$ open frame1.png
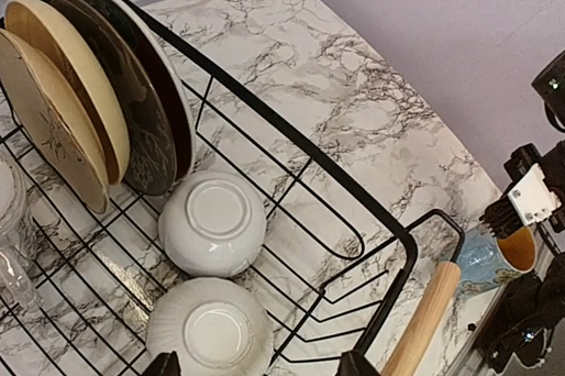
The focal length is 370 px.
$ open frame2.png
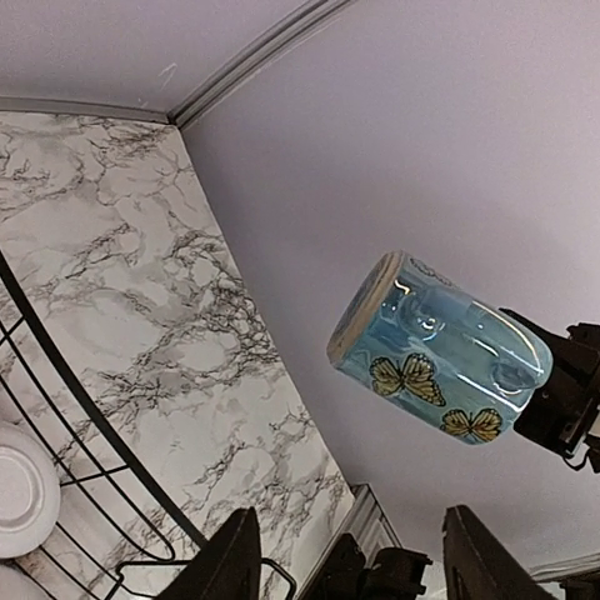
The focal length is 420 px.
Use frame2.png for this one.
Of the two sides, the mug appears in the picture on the right.
